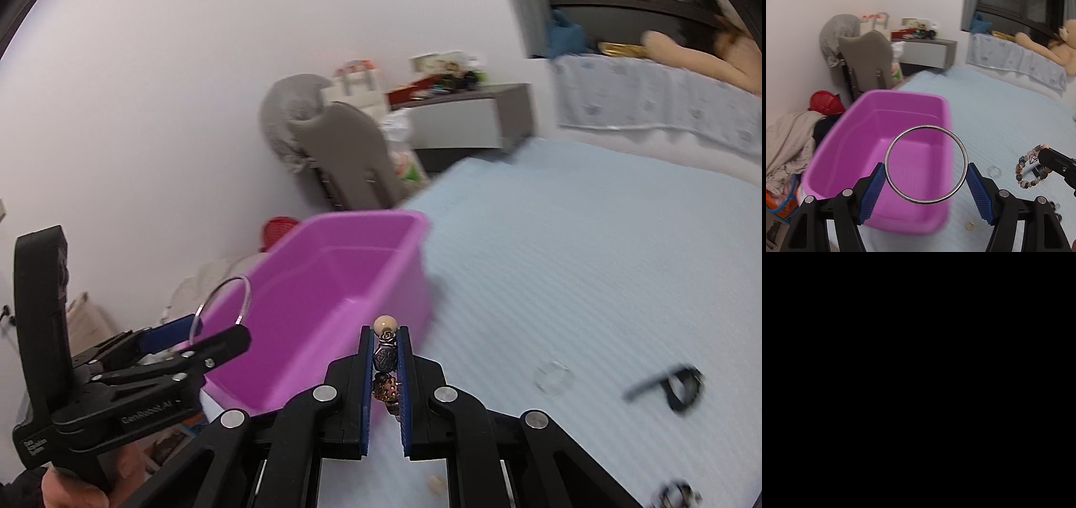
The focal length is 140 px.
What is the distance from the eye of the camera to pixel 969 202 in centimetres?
33.7

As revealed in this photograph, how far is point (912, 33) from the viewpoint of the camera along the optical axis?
1009 millimetres

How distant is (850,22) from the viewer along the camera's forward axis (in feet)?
2.701

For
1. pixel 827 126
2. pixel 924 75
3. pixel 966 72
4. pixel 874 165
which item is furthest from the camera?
pixel 966 72

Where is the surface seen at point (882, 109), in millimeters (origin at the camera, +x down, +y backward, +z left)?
(-55, -444, 124)

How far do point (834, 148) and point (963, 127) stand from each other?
48.9 cm

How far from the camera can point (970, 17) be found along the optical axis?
109.2 centimetres

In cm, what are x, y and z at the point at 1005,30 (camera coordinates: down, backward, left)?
(-131.1, -134.5, -113.7)

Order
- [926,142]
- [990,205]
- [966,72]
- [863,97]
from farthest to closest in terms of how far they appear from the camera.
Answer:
[966,72] > [926,142] > [863,97] > [990,205]

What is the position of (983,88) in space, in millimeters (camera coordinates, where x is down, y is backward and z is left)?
(-269, -921, -442)

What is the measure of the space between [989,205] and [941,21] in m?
1.469

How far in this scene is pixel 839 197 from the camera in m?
0.071

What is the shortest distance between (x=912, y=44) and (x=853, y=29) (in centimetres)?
52.6

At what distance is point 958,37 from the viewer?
1.128 meters

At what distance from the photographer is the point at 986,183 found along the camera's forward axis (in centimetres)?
8.6

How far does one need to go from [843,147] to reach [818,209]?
0.268 meters

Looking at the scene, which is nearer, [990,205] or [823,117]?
[990,205]

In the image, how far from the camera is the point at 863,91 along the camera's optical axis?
41.06 inches

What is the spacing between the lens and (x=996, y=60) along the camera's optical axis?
1103mm

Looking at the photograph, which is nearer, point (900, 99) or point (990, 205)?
point (990, 205)

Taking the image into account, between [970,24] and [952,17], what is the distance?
0.902ft

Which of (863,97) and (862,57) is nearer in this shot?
(863,97)

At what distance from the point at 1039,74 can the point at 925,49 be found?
1135 mm
